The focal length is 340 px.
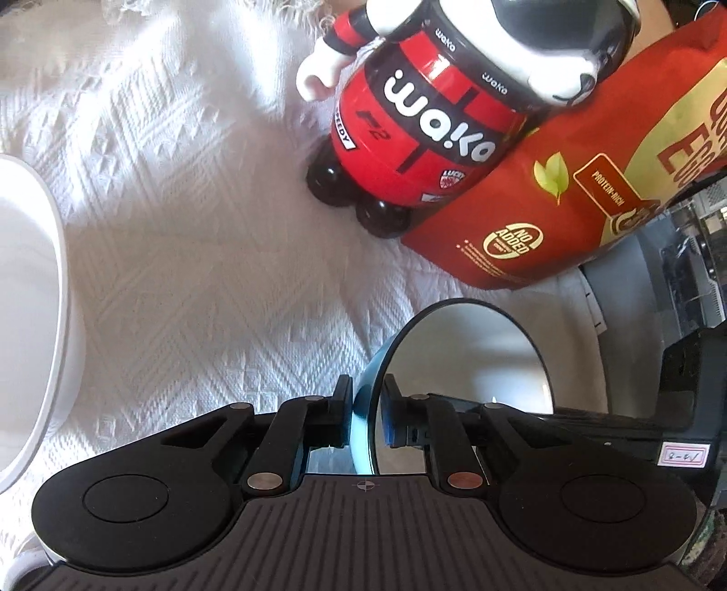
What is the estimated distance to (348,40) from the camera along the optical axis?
0.455 feet

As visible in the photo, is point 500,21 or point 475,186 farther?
point 475,186

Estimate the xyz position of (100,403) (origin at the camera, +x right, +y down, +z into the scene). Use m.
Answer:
(-0.142, 0.056, 0.136)

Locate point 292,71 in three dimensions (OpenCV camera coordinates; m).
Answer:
(-0.048, -0.154, 0.189)

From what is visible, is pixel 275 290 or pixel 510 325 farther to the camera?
pixel 275 290

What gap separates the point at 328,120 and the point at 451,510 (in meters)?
0.263

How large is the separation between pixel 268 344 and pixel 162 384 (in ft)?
0.220

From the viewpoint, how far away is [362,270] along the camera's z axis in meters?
0.238

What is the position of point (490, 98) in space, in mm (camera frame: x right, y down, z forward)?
(56, -89, 125)

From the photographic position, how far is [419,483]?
60 millimetres

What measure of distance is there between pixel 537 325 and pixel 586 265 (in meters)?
0.121

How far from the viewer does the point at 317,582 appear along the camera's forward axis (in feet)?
0.120

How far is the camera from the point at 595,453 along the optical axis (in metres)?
0.060

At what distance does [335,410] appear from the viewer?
104 mm

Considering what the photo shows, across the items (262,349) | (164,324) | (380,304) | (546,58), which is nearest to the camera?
(546,58)

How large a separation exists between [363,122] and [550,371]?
0.295m

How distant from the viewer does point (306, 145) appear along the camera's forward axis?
0.236 m

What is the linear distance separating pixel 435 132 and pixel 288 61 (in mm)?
123

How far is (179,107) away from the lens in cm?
16.3

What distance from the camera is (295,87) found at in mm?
198

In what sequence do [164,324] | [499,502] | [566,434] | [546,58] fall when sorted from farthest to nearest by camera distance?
[164,324]
[546,58]
[566,434]
[499,502]

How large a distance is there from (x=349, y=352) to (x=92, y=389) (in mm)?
160
